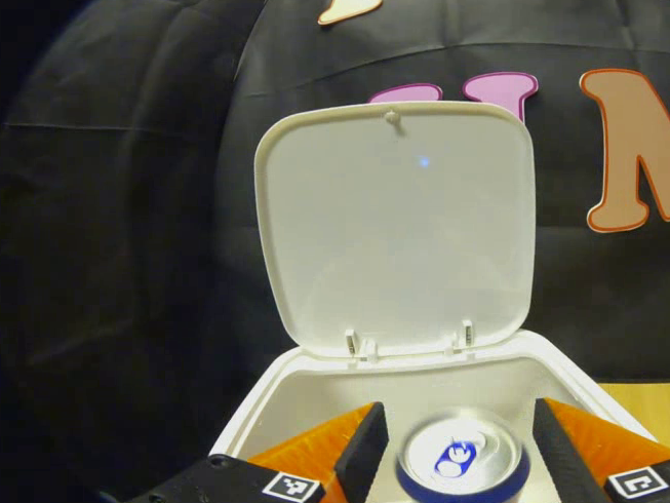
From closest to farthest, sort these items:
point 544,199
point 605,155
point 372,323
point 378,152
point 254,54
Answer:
point 378,152
point 372,323
point 605,155
point 544,199
point 254,54

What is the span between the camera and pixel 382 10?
0.518 metres

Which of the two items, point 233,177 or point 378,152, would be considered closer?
point 378,152

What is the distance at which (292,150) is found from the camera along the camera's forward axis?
20.9 cm

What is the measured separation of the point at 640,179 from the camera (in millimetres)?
311

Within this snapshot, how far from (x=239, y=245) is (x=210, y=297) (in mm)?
149

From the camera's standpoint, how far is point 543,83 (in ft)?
1.224

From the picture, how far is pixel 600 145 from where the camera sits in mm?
340

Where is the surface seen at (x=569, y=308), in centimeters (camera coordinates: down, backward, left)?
(11.7, -44.1, -39.4)

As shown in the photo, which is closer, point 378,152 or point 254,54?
point 378,152

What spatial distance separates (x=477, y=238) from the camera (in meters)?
0.206

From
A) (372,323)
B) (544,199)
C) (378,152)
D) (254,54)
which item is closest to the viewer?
(378,152)

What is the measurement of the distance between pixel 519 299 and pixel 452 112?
164mm

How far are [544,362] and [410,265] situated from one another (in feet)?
0.406

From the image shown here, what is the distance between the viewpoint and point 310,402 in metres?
0.226

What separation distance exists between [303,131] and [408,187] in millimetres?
84

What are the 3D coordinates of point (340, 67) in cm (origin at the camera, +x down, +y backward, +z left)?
(-43.3, -59.0, 2.9)

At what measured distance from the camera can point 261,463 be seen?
0.302 ft

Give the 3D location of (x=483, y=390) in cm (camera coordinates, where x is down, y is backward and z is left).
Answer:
(12.8, -21.6, -10.9)

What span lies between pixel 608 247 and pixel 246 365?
0.867 metres

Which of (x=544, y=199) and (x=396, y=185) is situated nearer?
(x=396, y=185)

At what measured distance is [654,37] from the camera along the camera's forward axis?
220 mm

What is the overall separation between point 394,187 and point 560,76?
42.7cm
